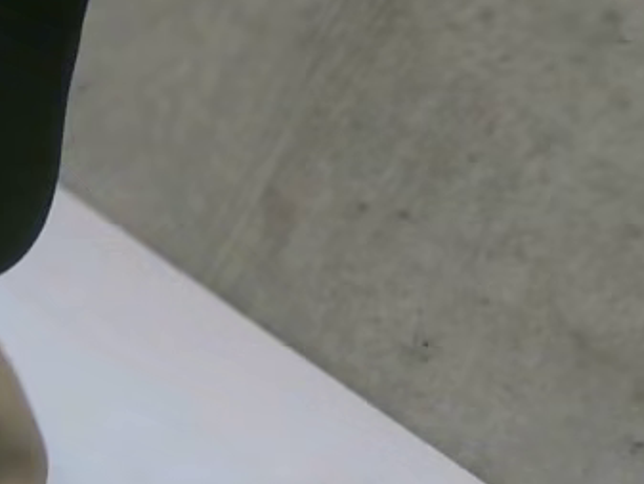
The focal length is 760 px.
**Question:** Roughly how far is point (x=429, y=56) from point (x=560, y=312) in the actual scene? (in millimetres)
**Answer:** Roughly 248 millimetres.

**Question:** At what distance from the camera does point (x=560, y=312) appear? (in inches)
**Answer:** About 24.7 inches.

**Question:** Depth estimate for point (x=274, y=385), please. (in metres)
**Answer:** 0.657 metres, roughly.

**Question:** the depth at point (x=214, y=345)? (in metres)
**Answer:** The depth is 0.672 metres.

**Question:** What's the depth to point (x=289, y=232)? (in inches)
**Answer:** Point (x=289, y=232) sits about 28.0 inches away.

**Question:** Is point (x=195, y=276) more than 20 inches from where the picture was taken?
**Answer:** yes

